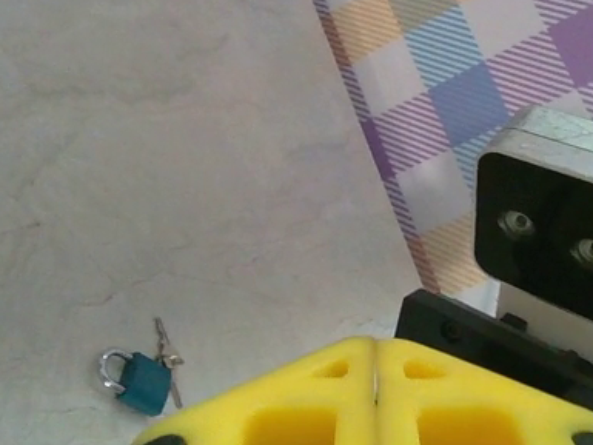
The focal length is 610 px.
In real life, the small blue padlock is about 38 mm long.
